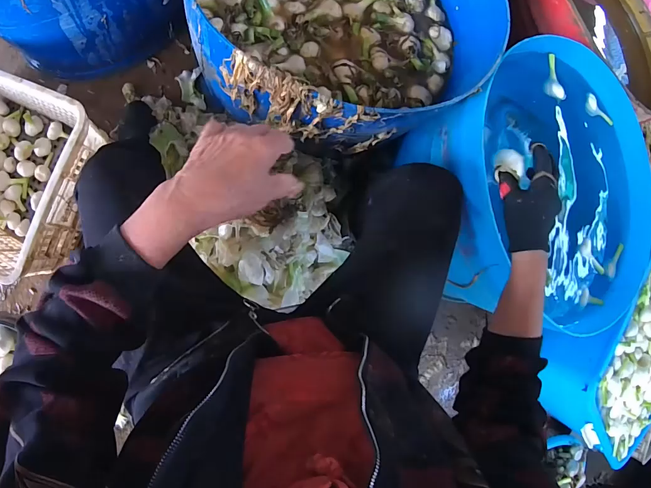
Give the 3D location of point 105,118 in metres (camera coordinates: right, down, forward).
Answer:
(-0.544, -0.313, 0.819)

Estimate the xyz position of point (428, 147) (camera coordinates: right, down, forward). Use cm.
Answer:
(20.7, -18.6, 73.4)

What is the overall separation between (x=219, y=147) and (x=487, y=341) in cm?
36.4

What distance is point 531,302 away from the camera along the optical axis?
39.3cm

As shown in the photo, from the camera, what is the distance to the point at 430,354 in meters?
1.045

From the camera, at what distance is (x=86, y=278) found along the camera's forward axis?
24.8 centimetres

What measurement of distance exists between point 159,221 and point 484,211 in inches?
18.48

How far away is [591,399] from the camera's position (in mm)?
714

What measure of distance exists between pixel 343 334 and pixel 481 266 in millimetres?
306

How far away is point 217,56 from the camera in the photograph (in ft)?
1.676

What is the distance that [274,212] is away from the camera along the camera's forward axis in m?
0.672

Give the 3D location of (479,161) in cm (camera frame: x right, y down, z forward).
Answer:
(23.7, -12.1, 54.7)

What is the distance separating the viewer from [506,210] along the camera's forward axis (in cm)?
42.1

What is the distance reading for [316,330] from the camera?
1.514 ft

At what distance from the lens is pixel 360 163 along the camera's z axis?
96.9 centimetres
